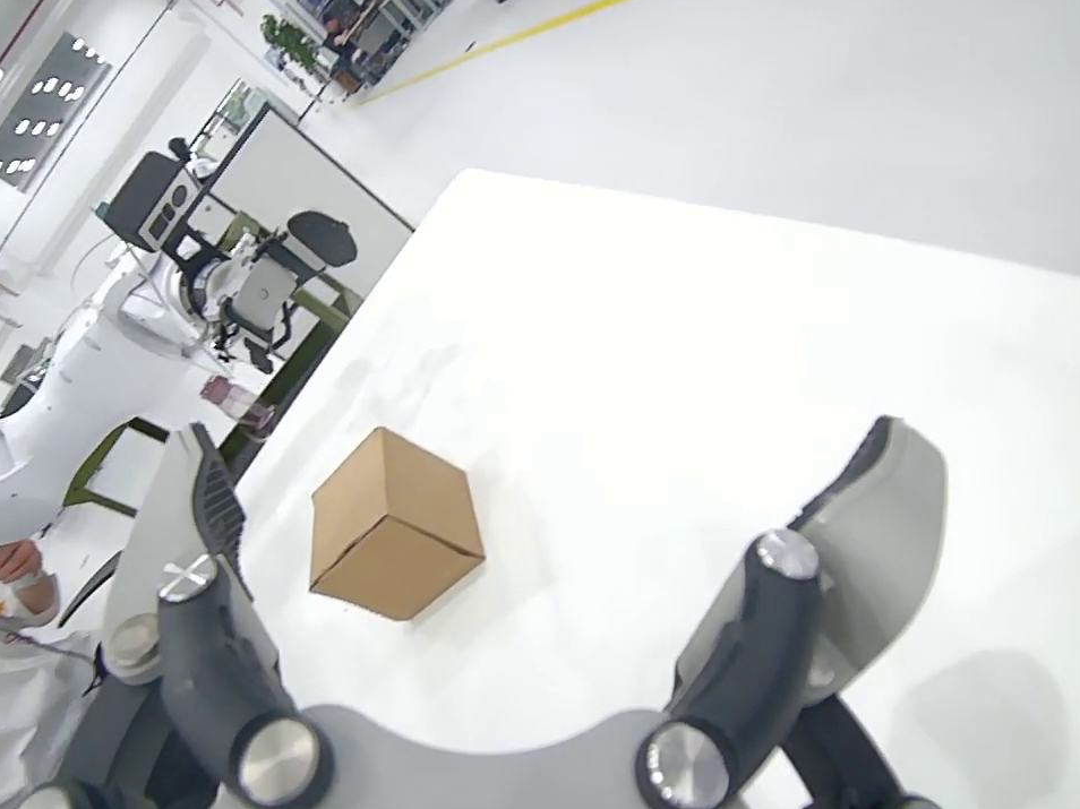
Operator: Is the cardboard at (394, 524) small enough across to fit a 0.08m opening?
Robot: Nope
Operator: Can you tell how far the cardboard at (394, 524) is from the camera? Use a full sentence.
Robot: The camera sees the cardboard at (394, 524) at a depth of 318mm.
